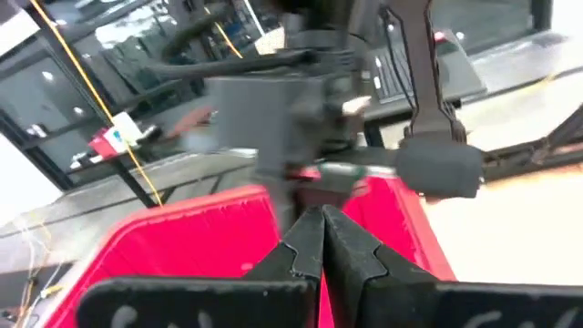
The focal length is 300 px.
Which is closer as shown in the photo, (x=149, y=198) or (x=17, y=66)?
(x=149, y=198)

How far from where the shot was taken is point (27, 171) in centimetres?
437.9

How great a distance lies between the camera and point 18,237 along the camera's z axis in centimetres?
380.9

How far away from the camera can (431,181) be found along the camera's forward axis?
0.15 m

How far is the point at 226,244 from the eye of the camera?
478 mm

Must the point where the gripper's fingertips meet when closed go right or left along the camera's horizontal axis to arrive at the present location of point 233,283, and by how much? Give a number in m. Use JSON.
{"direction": "left", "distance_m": 0.017}

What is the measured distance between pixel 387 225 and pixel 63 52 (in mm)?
4951

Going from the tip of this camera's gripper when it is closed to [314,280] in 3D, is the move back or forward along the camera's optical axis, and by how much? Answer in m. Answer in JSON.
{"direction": "back", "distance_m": 0.052}

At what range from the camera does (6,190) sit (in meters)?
4.10

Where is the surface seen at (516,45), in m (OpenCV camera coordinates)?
(2.353, -1.299, 3.096)

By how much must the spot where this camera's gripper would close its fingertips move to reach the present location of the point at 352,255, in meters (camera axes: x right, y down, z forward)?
(0.003, 0.001, -0.042)

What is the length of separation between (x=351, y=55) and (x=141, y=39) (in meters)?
4.48

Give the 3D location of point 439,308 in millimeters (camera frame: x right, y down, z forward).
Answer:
(17, 17, 35)

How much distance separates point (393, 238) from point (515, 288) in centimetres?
39.5

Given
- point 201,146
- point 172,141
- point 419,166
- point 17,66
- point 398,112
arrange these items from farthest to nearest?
point 17,66 → point 172,141 → point 398,112 → point 201,146 → point 419,166

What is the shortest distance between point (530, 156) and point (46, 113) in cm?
553.8

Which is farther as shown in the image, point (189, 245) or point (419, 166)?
point (189, 245)

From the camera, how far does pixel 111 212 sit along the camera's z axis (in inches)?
133.50

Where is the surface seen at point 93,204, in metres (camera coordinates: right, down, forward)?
(-2.630, 0.485, 3.823)

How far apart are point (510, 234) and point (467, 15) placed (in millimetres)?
3618

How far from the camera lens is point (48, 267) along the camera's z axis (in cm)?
287.5

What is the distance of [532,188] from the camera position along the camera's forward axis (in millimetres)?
514

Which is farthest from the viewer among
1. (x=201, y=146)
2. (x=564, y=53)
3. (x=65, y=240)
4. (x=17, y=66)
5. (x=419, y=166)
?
(x=17, y=66)

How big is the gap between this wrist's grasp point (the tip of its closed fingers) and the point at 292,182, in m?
0.08

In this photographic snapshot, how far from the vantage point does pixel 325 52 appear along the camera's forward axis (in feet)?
0.58

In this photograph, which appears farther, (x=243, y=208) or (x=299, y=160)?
(x=243, y=208)

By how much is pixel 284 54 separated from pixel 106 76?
4834 mm
